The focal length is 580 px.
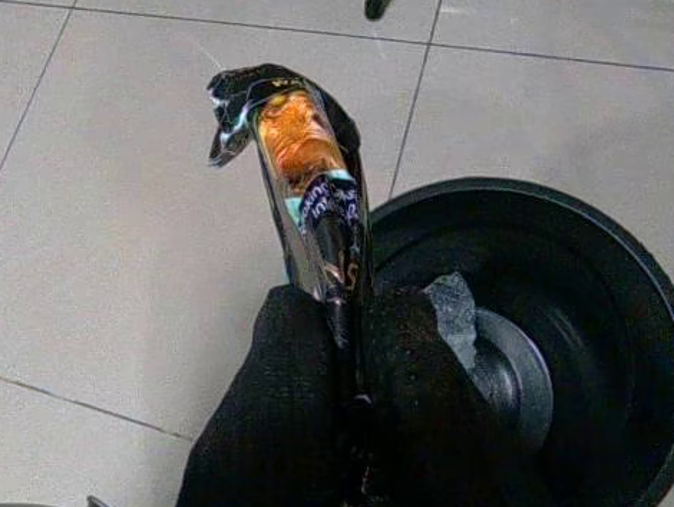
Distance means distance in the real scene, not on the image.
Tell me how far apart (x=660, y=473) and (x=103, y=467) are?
573 mm

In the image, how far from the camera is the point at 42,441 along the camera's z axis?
69.1 cm

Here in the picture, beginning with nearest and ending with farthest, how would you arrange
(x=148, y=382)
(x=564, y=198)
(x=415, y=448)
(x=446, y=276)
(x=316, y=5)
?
1. (x=415, y=448)
2. (x=564, y=198)
3. (x=446, y=276)
4. (x=148, y=382)
5. (x=316, y=5)

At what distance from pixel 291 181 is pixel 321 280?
20mm

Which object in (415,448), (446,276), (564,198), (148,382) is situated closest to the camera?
(415,448)

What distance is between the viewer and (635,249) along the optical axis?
1.286 ft

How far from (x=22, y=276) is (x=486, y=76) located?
674mm

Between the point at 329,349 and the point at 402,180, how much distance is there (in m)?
0.660

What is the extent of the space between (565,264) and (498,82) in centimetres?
35.6

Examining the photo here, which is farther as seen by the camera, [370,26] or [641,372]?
[370,26]

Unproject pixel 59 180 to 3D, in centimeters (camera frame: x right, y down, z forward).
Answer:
(-40.0, -10.5, 81.7)

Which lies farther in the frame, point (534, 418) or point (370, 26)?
point (370, 26)

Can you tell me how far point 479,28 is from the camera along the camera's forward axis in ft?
2.544

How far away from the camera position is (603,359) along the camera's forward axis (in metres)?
0.493

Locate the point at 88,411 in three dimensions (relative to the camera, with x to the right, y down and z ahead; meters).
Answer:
(-0.306, 0.194, 0.692)

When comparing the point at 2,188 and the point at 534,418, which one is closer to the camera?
the point at 534,418

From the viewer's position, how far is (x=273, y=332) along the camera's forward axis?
7.9 cm

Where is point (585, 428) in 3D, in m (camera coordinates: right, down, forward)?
(0.216, 0.153, 0.515)

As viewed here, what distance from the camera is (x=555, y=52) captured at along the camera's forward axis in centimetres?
74.7

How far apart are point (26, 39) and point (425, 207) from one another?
79.7cm

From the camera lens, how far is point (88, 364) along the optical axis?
0.714 meters

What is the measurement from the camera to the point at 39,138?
84.7 centimetres

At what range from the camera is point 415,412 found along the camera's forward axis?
0.067 m
